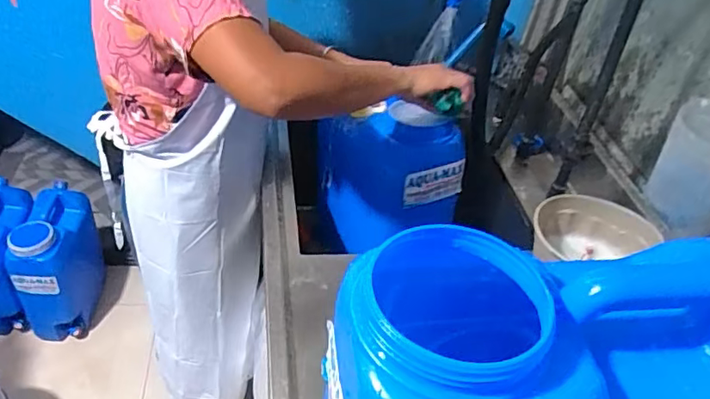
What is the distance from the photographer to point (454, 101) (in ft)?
2.819

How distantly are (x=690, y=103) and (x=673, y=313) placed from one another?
60.7cm

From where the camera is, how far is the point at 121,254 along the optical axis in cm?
183.5

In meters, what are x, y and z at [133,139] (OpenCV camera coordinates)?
(-0.358, -0.097, 0.874)

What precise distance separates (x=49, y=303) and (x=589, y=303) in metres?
1.504

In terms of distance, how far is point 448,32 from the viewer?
0.960 meters

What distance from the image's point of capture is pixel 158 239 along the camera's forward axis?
988 mm

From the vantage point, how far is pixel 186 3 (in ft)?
2.220

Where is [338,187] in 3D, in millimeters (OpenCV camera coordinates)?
(-35, -23, 1135)

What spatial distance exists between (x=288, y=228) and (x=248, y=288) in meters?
0.253

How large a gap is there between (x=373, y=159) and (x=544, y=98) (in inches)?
16.55

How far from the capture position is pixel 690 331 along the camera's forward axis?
1.332ft

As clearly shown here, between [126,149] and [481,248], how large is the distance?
0.702 metres

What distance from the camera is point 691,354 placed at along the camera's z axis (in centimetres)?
39.7

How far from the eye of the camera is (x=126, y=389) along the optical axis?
63.22 inches

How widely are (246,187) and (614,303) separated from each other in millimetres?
735

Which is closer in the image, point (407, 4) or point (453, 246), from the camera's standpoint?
point (453, 246)

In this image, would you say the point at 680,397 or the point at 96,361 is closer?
the point at 680,397

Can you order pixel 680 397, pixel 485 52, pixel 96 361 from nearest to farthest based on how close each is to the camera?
1. pixel 680 397
2. pixel 485 52
3. pixel 96 361

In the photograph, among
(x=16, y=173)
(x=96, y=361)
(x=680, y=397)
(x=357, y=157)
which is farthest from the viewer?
(x=16, y=173)

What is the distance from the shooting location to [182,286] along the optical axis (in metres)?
1.037

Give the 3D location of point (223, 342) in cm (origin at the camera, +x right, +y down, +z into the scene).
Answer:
(-28.2, 30.7, 116.3)

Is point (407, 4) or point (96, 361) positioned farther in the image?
point (96, 361)
